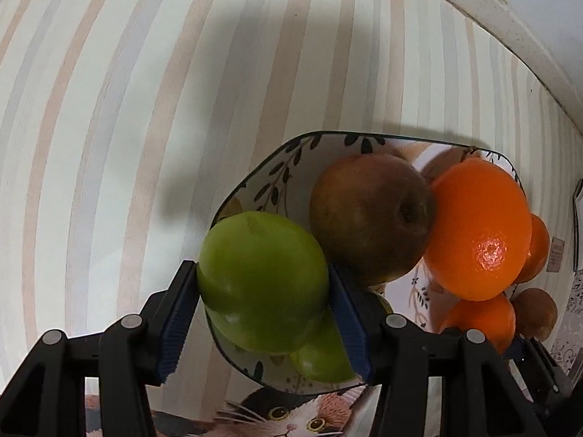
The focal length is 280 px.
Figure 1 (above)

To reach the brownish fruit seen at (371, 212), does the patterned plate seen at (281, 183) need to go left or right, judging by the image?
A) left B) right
B
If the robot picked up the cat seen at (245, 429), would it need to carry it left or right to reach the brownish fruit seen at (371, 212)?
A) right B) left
A
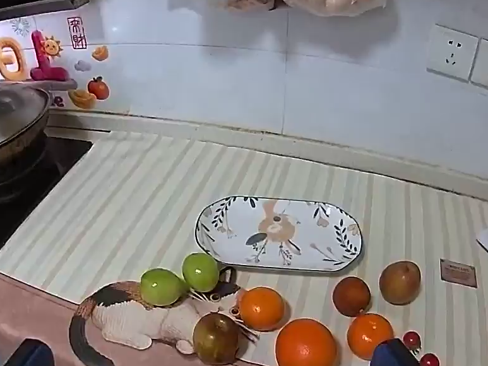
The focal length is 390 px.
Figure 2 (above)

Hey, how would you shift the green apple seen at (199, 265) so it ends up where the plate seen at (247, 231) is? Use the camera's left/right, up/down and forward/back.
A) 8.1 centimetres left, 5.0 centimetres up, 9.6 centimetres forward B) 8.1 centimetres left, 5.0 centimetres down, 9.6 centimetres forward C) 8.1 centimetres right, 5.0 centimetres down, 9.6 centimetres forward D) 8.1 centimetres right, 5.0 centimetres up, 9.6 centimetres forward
D
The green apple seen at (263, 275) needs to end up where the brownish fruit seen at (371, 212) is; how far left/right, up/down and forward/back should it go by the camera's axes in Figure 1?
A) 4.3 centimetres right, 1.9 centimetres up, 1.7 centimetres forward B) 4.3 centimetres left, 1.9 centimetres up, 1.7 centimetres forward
A
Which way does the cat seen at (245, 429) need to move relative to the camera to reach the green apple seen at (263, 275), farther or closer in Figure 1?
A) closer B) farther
A
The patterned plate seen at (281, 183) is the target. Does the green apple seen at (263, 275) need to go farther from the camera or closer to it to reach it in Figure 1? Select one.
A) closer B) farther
B
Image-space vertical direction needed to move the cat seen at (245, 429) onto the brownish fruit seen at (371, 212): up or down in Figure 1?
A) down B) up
B
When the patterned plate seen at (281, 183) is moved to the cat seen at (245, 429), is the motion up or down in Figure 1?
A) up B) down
B
